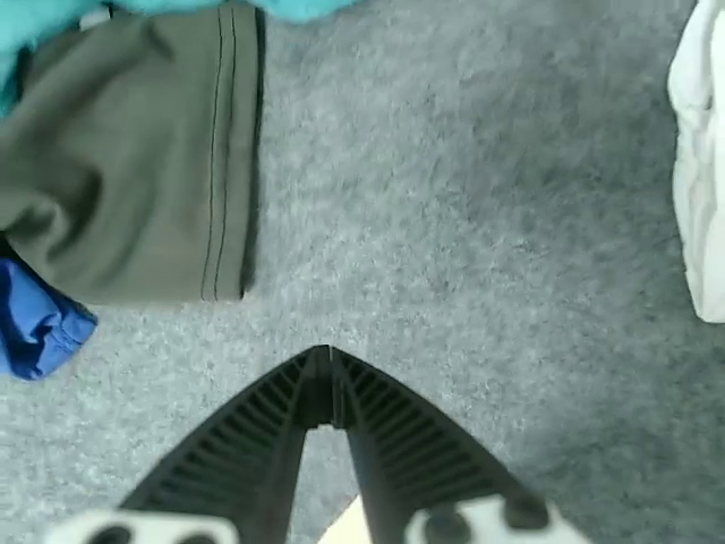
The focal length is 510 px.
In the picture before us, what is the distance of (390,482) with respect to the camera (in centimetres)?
8.7

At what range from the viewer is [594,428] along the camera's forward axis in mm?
237

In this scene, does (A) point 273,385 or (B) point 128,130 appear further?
(B) point 128,130

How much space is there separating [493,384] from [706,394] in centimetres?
9.4

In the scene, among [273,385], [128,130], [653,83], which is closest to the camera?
[273,385]

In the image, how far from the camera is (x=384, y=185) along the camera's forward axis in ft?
0.796

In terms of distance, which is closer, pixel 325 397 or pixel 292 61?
pixel 325 397

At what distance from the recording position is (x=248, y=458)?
0.091 meters

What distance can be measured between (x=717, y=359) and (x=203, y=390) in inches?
9.66

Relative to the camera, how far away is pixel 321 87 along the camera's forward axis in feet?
0.794

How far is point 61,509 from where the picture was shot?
0.285 metres

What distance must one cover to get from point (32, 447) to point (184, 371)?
10.3 cm

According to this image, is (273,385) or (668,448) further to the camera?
(668,448)

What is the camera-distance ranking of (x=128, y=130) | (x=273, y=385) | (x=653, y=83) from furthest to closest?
(x=128, y=130) → (x=653, y=83) → (x=273, y=385)

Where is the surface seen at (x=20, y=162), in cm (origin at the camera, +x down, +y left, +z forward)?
(-5.1, 15.7, 23.6)

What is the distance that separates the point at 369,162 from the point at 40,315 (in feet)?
0.592

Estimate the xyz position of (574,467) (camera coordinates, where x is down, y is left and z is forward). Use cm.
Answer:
(9.0, -10.0, 23.9)

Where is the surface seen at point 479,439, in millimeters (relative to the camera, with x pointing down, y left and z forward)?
(79, -57, 244)

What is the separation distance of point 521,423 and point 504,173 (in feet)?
0.383

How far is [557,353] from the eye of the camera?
238 mm

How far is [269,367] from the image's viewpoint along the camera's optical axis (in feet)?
0.851

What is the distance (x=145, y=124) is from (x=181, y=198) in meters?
0.039

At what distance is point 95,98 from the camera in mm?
240
